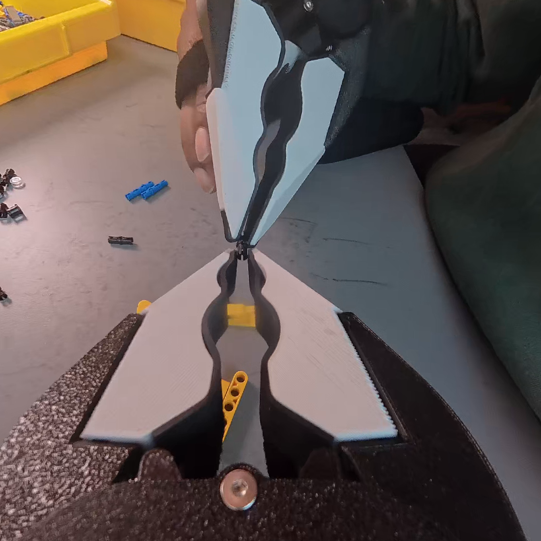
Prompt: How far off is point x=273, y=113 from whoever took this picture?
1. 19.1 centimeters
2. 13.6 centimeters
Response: 1

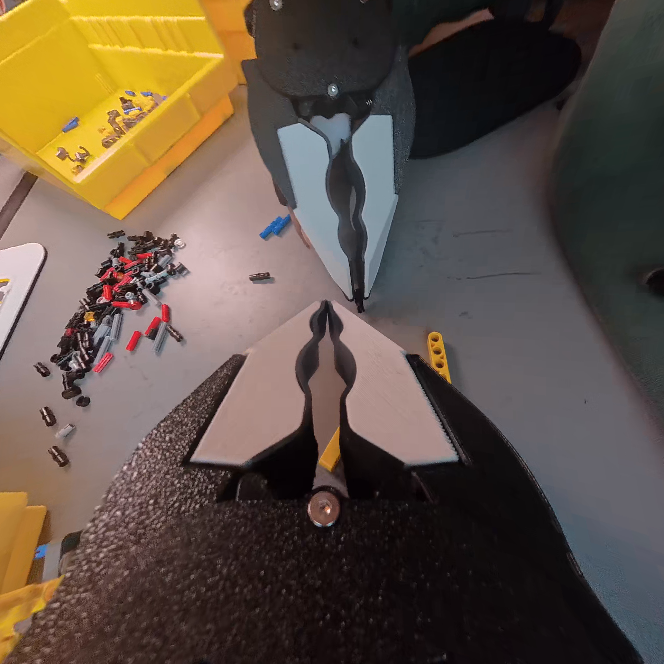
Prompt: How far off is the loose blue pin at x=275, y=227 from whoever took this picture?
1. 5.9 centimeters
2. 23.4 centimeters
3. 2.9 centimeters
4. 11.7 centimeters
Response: 2

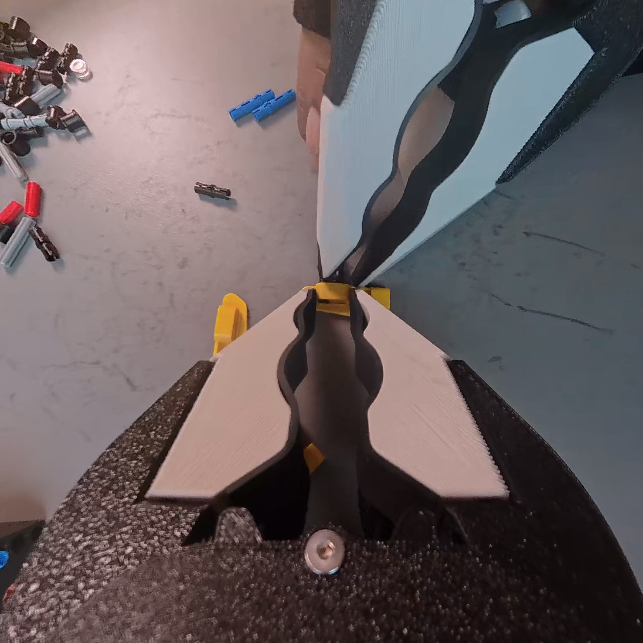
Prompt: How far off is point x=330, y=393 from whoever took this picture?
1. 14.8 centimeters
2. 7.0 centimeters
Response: 1

